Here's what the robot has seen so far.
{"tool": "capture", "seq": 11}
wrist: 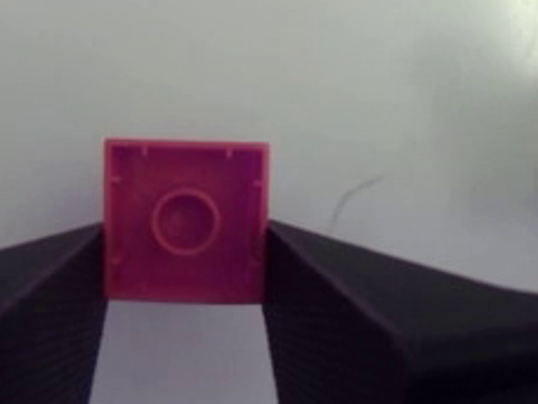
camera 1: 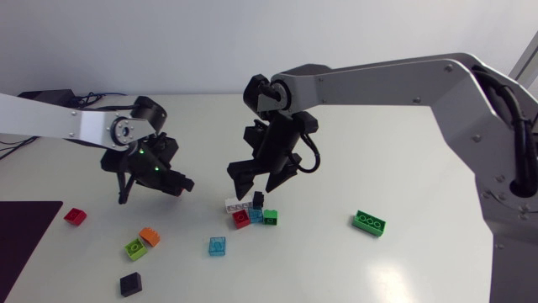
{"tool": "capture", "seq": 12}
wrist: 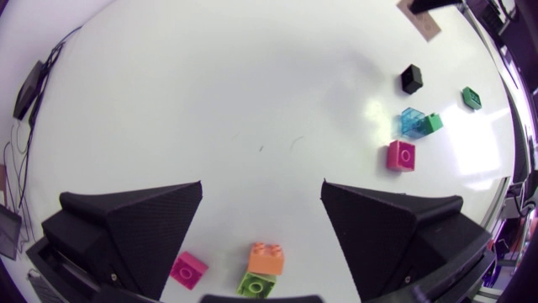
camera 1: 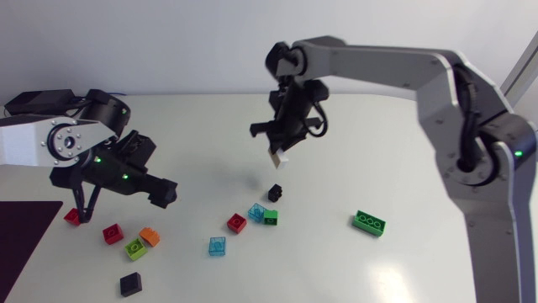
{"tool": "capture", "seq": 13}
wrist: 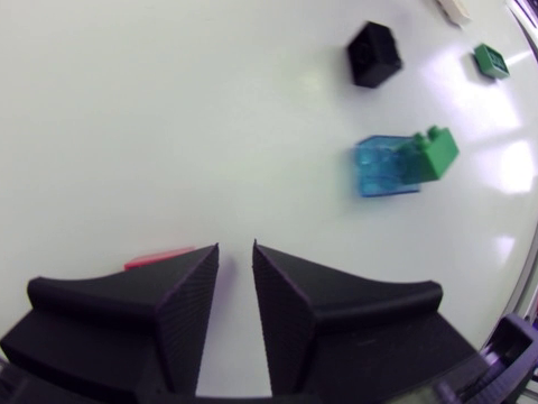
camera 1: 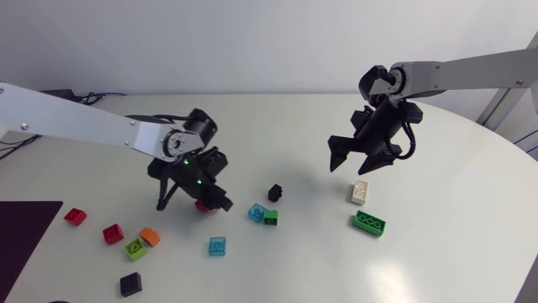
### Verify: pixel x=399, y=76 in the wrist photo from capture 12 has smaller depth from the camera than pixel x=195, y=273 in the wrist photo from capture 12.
No.

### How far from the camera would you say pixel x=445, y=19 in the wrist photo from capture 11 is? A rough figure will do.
Roughly 15 centimetres.

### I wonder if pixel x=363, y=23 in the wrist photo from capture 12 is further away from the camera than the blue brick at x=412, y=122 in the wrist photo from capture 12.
Yes.

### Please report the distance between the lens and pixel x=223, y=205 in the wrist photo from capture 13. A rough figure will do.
Pixel x=223, y=205 in the wrist photo from capture 13 sits about 13 centimetres away.

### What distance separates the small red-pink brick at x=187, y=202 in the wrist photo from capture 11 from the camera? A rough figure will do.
It's roughly 10 centimetres from the lens.

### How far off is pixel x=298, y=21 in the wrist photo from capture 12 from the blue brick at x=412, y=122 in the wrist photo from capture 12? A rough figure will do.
I'd say 22 centimetres.

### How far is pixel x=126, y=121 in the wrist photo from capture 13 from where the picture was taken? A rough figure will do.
Close to 12 centimetres.

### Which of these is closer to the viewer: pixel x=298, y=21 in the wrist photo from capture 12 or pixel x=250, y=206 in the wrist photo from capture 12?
It looks like pixel x=250, y=206 in the wrist photo from capture 12 is nearer.

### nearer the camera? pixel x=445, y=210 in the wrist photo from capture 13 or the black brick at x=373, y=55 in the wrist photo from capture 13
The black brick at x=373, y=55 in the wrist photo from capture 13, it seems.

